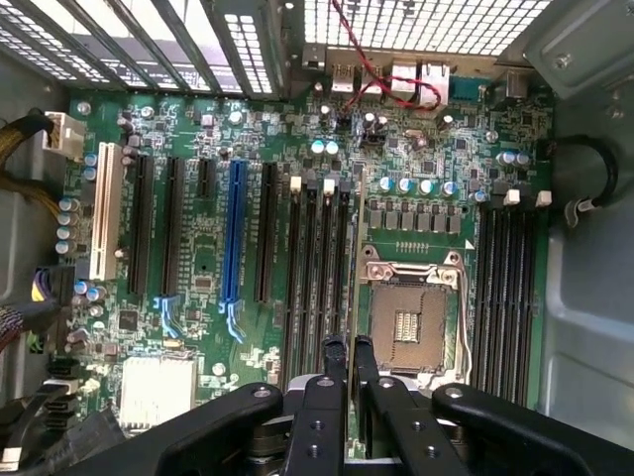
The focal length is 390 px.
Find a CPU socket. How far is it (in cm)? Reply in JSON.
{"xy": [411, 318], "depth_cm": 25.3}
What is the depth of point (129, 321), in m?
0.252
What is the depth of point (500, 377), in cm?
25.3
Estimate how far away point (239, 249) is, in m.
0.252
